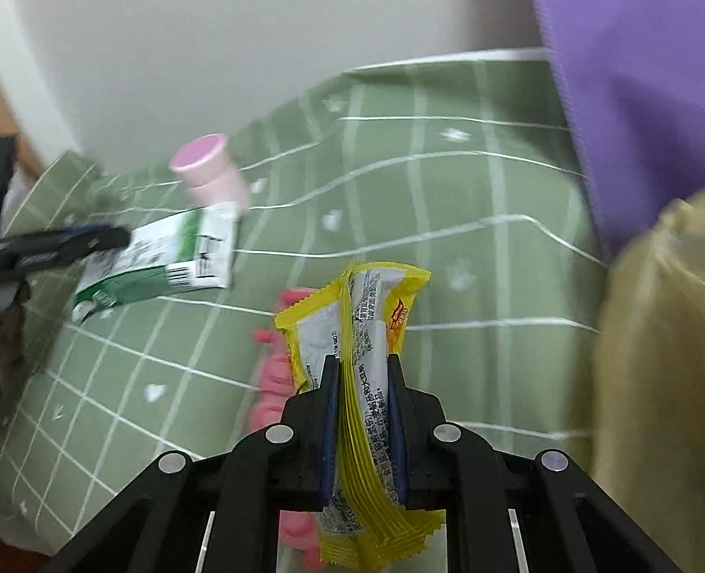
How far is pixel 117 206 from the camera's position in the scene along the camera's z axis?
404 millimetres

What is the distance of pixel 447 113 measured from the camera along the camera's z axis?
0.711 feet

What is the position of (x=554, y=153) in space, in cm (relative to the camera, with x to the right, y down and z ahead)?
(13.0, -8.5, 18.6)

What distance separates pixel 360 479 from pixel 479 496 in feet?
0.15

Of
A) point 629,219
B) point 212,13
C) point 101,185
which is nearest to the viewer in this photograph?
point 629,219

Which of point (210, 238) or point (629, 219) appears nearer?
point (629, 219)

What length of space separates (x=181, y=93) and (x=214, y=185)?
0.12m

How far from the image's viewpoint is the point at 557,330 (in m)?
0.16

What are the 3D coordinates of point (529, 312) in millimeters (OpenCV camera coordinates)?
(95, 14, 170)

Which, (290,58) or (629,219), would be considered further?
(290,58)

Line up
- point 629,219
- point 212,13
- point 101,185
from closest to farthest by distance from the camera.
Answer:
point 629,219
point 212,13
point 101,185

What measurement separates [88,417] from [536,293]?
0.36 meters

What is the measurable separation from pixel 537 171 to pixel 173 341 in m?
0.29

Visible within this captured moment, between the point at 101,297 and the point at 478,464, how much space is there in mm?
342

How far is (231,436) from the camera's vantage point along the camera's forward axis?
19.5 cm

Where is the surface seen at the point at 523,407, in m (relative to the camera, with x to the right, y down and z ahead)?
(0.088, 0.063, 0.158)

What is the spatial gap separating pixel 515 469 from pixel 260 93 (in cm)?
30.9

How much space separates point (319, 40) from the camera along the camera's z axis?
8.49 inches

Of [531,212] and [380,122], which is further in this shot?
[380,122]

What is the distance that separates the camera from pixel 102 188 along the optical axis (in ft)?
1.33

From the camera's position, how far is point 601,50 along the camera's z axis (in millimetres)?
117

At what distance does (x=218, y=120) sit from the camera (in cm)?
29.6

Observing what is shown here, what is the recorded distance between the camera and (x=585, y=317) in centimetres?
15.6
